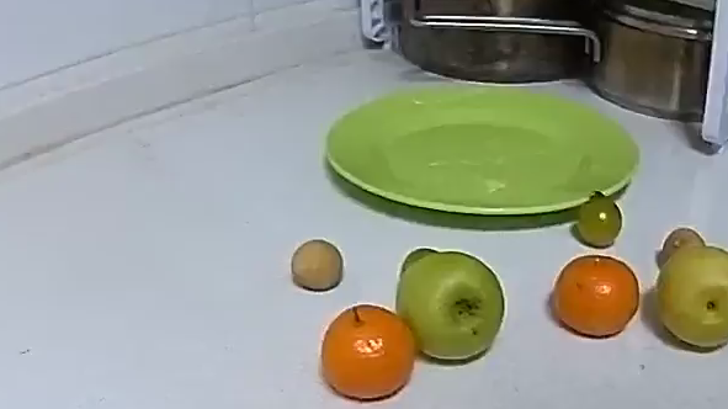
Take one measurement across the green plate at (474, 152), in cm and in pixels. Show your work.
True size ≈ 22.2 cm
Edges: (325, 150), (637, 150)
Size in pixels = 637 - 325 = 312 px
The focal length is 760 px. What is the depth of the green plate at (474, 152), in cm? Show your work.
Depth = focal length × true size / size in pixels = 760 × 22.2 / 312 = 54.1 cm
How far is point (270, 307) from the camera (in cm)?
40.1
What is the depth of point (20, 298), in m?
0.421
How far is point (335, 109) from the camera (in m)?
0.638
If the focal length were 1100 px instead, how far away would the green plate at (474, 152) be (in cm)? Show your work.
Depth = focal length × true size / size in pixels = 1100 × 22.2 / 312 = 78.3 cm
